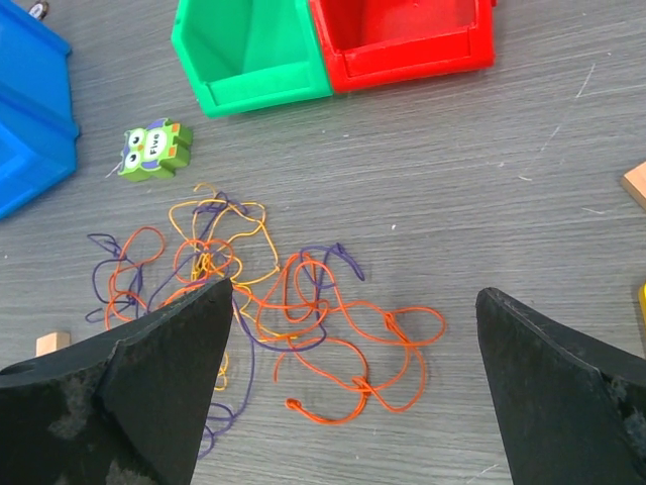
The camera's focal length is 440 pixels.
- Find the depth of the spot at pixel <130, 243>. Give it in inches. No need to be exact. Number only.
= 17
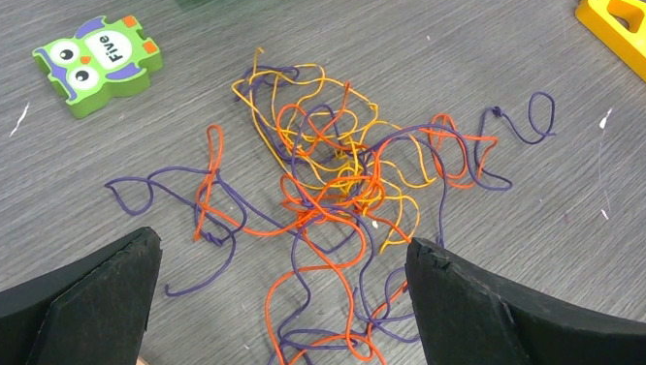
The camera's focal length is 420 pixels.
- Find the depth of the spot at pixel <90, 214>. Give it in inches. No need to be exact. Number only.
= 10
